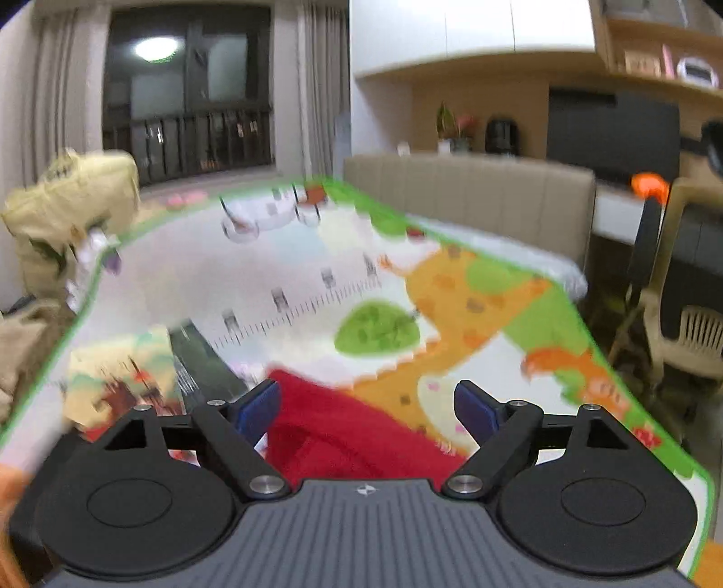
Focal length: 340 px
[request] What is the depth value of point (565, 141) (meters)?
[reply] It's about 1.29 metres away.
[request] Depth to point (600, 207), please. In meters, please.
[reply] Its depth is about 1.02 metres.
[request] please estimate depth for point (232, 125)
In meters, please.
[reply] Roughly 2.27 metres.
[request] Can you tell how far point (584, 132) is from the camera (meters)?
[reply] Approximately 1.20 metres.
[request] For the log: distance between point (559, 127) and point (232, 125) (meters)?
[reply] About 2.32 metres.
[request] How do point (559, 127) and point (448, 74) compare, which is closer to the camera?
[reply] Point (559, 127) is nearer the lens.
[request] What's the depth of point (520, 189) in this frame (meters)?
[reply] Approximately 1.18 metres.
